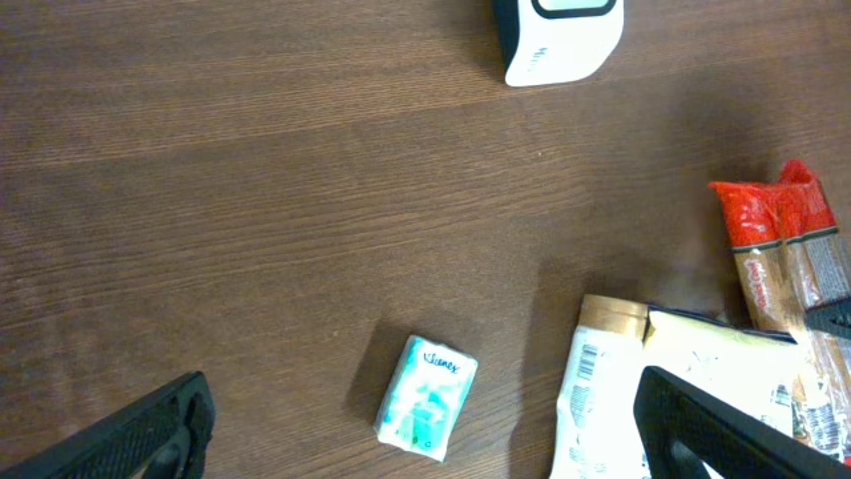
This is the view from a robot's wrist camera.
the printed barcode at pixel column 589, row 350 sideways correction (cm) = 12.7 right
jaw tips to the printed barcode at pixel column 589, row 350 forward along the gripper's pointing direction (cm) = 19.2
